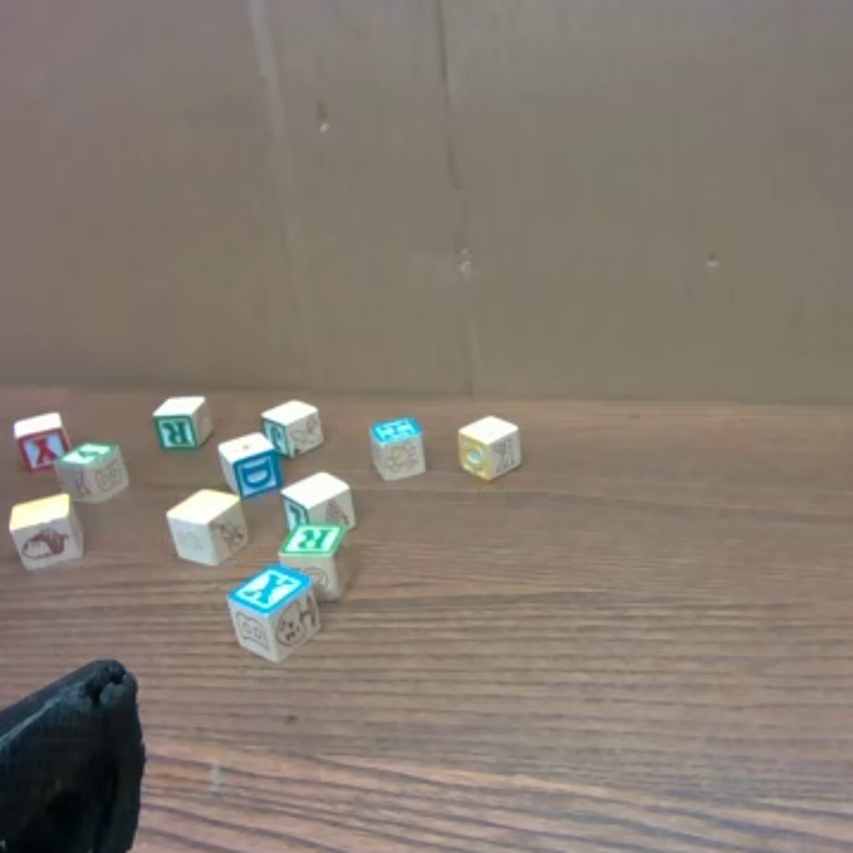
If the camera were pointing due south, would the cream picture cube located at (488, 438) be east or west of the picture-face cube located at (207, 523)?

west

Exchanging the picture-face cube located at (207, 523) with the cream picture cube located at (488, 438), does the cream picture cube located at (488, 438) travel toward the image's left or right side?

left

